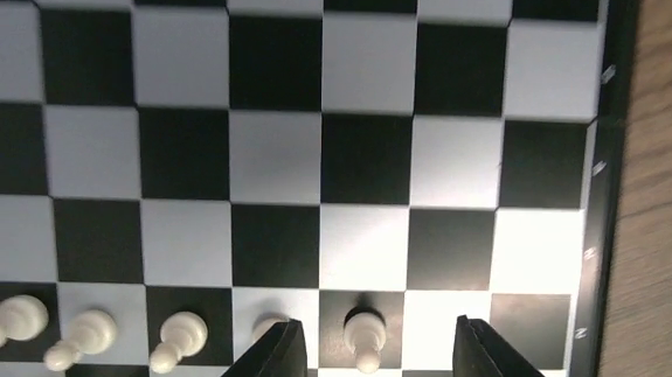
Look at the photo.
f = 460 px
Set the gripper width for the cream-white pawn near (x=182, y=333): how wide is it? Report lengths in cm. Leave out the unit. Answer: 1.5
Measure the cream-white pawn near (x=182, y=333) for me, longest side. Report lengths in cm. Leave out the unit. Answer: 2.2
